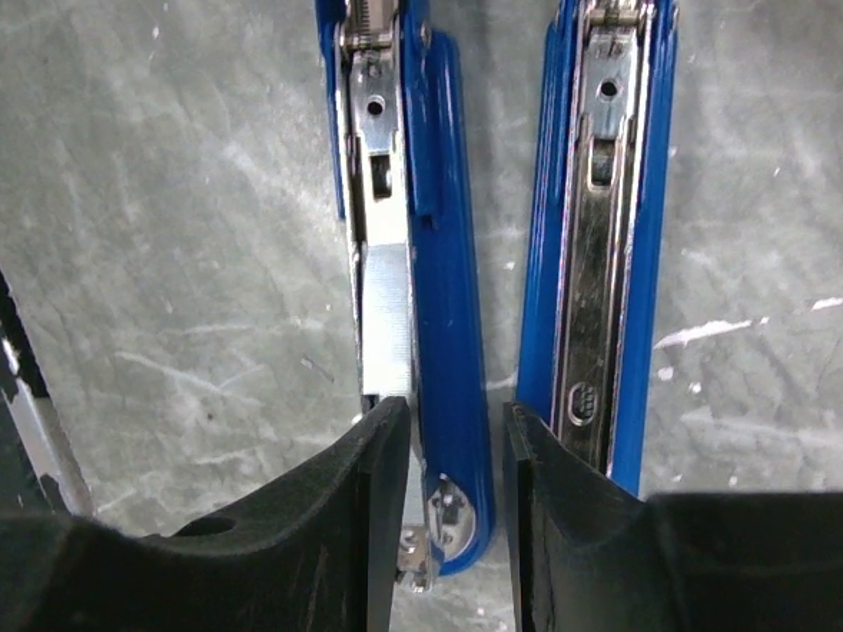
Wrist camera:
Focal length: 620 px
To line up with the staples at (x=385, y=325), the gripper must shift left.
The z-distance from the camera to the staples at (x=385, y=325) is 15 cm.
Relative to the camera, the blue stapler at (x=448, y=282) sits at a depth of 17 cm.
